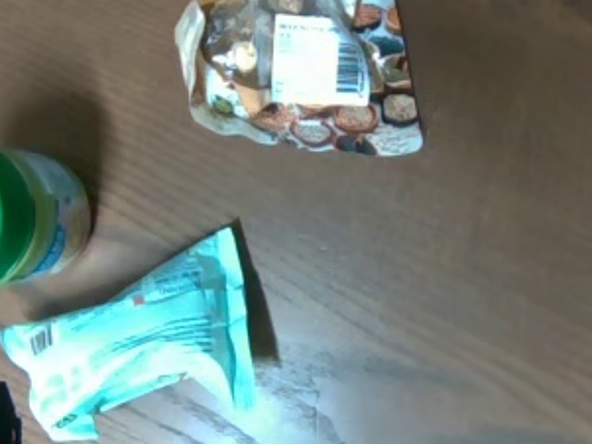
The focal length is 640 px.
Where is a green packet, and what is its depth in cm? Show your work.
Pixel: (120, 348)
Opposite edges: (32, 410), (245, 314)
Span in pixels = √((245 - 32)² + (410 - 314)²) = 234 px
Real span ≈ 10.9 cm
Distance from the camera = focal length × real span / span in pixels = 640 × 10.9 / 234 = 29.8 cm
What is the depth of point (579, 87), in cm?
31.8
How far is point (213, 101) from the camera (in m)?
0.287
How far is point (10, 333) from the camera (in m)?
0.326
